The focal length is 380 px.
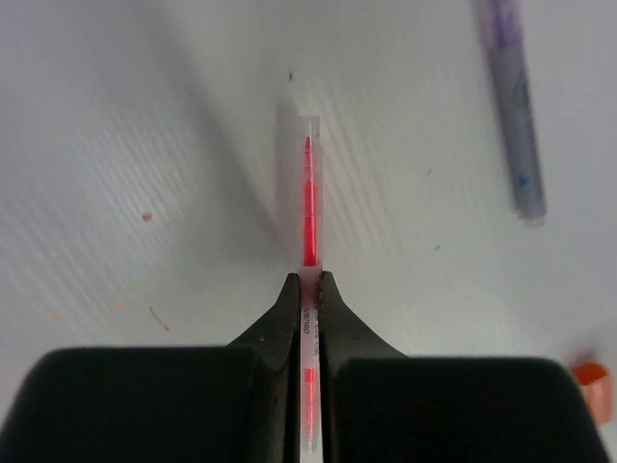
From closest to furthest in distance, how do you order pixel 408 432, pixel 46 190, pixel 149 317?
pixel 408 432, pixel 46 190, pixel 149 317

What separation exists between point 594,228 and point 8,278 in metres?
0.260

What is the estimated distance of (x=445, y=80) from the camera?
0.472 feet

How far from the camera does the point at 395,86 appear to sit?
0.462ft

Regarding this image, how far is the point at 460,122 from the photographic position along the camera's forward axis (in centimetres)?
15.2

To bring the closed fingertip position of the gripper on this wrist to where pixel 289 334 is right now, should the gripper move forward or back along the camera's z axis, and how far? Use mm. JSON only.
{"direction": "back", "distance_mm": 62}

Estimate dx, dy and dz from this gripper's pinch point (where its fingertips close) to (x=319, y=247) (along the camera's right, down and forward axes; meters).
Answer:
(0.004, -0.012, 0.010)

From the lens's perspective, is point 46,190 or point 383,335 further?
point 383,335

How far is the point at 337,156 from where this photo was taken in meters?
0.146

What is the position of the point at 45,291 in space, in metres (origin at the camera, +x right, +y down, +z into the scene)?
(-0.102, 0.022, 0.142)

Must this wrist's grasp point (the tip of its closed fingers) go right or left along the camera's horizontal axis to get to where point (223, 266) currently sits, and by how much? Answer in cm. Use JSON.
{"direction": "left", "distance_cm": 3.5}

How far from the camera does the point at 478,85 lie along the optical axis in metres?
0.147

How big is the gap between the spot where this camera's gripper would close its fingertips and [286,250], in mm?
17

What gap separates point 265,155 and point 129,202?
0.052 metres

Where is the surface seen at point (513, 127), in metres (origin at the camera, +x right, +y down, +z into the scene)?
(0.083, -0.044, 0.156)

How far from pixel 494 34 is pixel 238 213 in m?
0.118

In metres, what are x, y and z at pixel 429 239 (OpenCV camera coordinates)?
(0.052, 0.003, 0.170)

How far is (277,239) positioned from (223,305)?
1.46 inches

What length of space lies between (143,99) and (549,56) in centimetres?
15.5

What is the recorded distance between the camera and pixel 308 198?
0.149 meters

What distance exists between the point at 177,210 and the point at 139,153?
2.4 cm

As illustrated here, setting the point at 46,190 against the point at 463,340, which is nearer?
the point at 46,190

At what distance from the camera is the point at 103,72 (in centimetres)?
11.9

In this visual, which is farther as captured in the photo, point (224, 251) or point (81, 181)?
point (224, 251)

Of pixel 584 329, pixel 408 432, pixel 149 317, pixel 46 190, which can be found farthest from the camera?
pixel 584 329

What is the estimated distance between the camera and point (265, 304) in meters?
0.165

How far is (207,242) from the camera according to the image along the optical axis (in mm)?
148
